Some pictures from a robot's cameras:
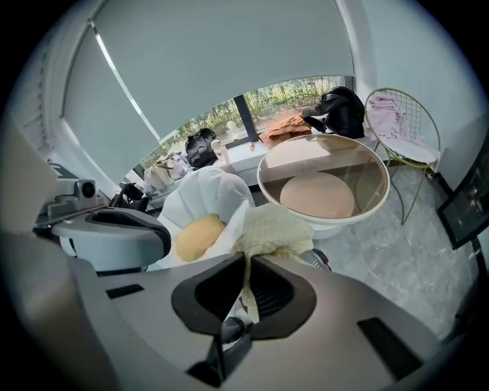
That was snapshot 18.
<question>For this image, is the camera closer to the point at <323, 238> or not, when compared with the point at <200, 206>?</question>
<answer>Yep</answer>
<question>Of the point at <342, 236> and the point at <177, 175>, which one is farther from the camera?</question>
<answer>point at <177, 175></answer>
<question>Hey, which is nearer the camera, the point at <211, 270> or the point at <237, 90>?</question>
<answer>point at <211, 270></answer>
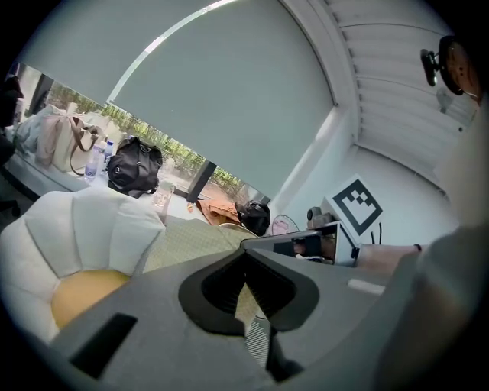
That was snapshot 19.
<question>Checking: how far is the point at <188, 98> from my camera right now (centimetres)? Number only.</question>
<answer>55.1</answer>
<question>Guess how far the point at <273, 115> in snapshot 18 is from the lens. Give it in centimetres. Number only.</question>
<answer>102.9</answer>
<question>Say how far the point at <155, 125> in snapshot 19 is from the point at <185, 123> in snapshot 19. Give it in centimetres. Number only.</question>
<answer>18.4</answer>
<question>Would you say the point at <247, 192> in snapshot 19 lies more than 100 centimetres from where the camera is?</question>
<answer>Yep</answer>
